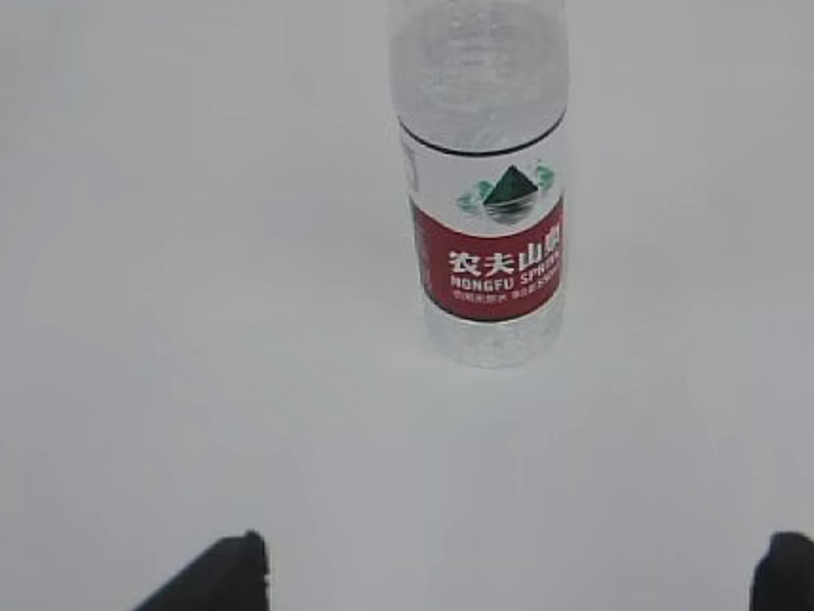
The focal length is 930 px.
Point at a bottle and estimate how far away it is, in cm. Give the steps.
Location: (482, 158)
Opposite edges: (404, 157), (567, 157)
Span in the image = 567 - 404 = 163 px
Physical span ≈ 6.3 cm
Depth = focal length × physical span / span in the image = 930 × 6.3 / 163 = 35.9 cm
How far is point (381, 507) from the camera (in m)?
0.396
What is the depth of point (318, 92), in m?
0.561
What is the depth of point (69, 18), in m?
0.610
